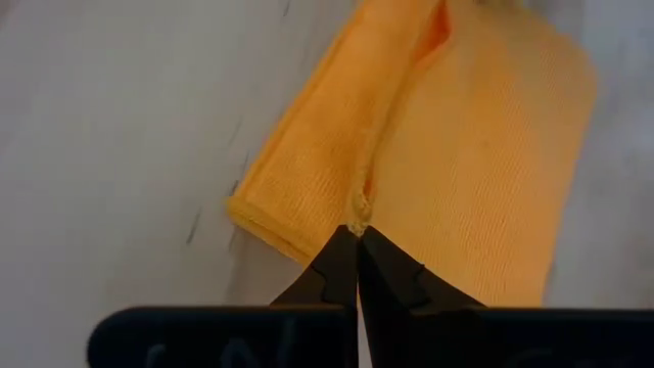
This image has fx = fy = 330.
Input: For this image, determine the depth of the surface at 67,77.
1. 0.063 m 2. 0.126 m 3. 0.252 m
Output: 2.
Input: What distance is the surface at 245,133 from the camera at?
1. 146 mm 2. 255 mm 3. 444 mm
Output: 1.
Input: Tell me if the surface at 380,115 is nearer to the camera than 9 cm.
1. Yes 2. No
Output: 2.
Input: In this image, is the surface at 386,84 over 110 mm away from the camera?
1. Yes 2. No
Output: 1.
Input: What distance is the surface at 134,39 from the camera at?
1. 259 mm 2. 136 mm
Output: 2.
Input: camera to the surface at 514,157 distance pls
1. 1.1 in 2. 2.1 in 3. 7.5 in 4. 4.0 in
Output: 3.
